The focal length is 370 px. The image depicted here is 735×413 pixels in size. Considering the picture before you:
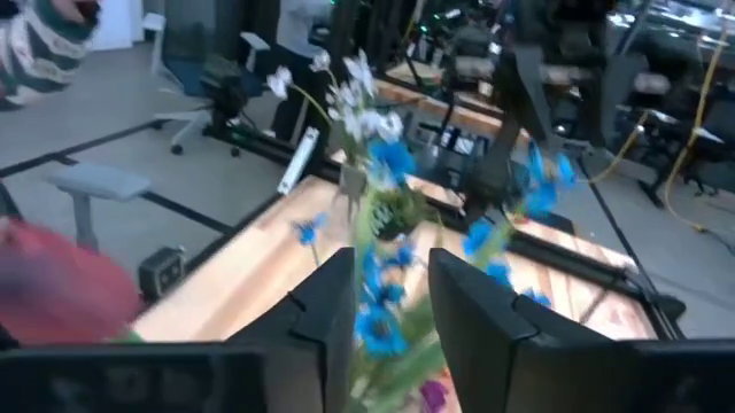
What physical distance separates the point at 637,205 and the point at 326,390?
14.153ft

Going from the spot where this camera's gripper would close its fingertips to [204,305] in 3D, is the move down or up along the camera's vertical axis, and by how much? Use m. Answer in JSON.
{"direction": "down", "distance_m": 0.113}

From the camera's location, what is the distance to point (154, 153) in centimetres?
238.0

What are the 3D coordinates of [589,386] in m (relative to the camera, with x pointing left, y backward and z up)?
(-0.025, -0.041, -0.021)

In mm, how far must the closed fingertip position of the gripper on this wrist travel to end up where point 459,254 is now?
635

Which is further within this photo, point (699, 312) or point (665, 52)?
point (699, 312)

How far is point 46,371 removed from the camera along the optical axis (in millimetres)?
34

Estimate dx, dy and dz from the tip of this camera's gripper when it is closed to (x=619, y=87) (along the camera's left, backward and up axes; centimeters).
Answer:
(-16.8, -14.9, 9.9)

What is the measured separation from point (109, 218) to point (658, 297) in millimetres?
2153

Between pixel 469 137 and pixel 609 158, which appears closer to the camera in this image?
pixel 469 137

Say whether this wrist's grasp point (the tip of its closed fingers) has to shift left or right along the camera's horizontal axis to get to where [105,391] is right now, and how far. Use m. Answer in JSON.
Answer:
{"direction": "left", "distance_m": 0.035}

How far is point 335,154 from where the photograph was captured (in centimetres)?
89.0

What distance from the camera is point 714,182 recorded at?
12.762 feet

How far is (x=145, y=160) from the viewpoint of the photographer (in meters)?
2.294

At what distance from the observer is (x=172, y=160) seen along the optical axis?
2364 millimetres

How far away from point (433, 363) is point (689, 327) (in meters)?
2.668

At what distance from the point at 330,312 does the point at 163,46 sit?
2.550 meters

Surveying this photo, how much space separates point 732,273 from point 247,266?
3703mm

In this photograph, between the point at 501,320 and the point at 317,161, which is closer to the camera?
the point at 501,320

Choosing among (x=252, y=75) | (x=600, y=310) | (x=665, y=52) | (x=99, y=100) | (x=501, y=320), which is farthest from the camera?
(x=99, y=100)

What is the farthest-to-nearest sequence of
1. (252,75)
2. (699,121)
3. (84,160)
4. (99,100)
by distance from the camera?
(699,121) > (99,100) > (252,75) > (84,160)

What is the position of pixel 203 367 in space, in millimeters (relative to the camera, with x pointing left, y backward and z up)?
(15, -34, -15)

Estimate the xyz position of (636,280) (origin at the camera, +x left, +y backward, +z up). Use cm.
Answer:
(-55.3, -75.0, -15.8)

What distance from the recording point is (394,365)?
0.747ft

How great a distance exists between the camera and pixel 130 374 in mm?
34

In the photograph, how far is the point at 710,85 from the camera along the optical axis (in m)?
3.742

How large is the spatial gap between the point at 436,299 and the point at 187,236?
1978 mm
